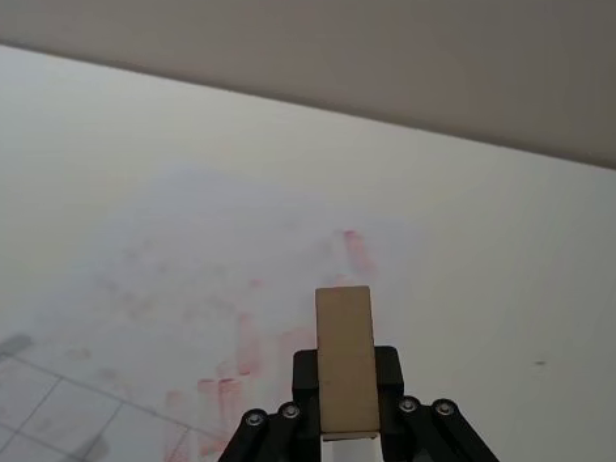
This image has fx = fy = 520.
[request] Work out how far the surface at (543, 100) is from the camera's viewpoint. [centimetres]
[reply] 38.1
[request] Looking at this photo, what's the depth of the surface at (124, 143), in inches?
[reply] 16.5
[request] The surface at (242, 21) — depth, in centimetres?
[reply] 43.0
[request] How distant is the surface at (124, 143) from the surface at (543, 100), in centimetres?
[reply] 32.9
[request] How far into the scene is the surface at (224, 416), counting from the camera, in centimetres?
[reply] 27.2
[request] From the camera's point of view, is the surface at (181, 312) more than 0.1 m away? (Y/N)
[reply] Y
